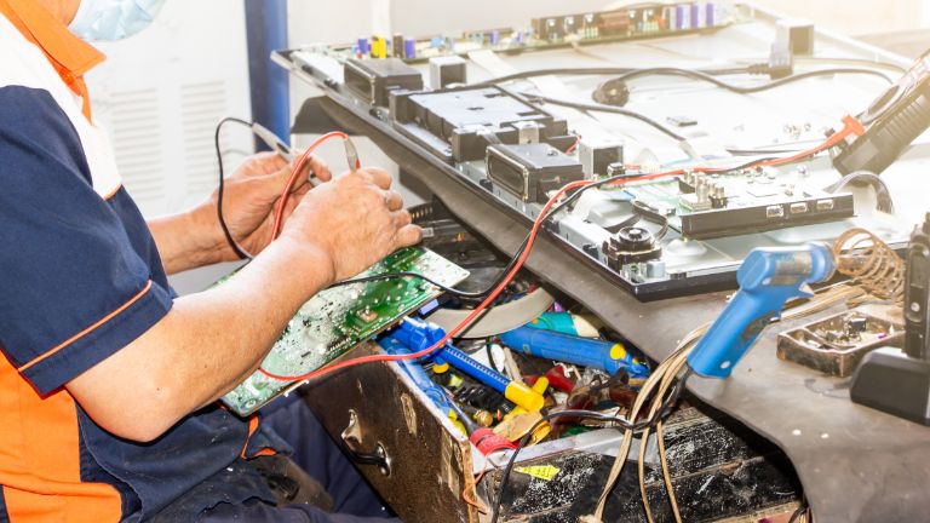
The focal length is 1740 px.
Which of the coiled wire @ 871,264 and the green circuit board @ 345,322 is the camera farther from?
The green circuit board sits farther back.
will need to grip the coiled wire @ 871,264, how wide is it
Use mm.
About 44 mm, judging by the image.
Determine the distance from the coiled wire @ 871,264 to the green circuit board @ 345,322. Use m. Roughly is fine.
About 0.59 m, straight-line.
